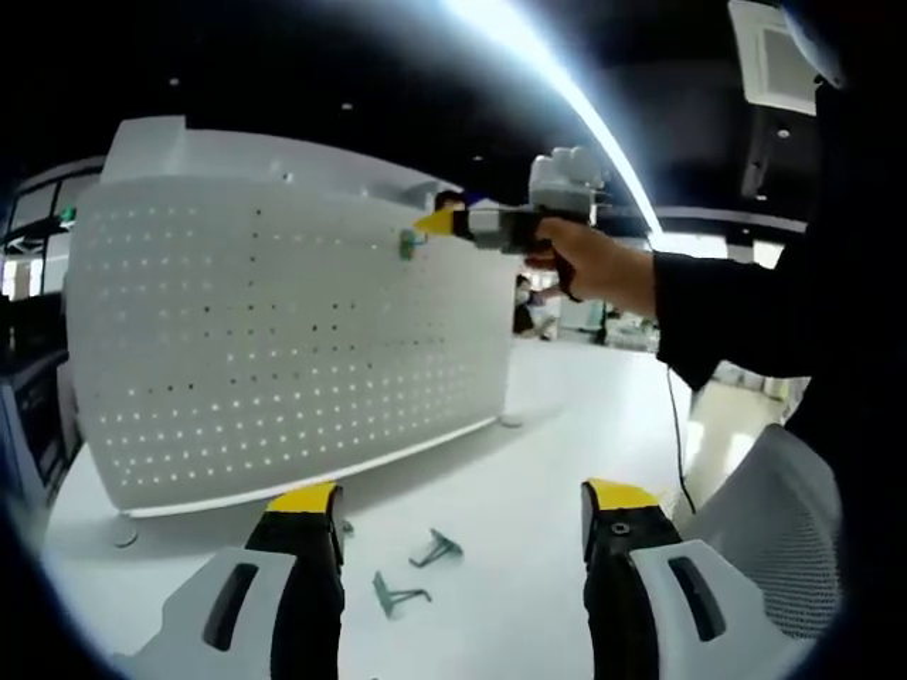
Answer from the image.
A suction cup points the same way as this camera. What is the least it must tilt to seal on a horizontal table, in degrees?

82

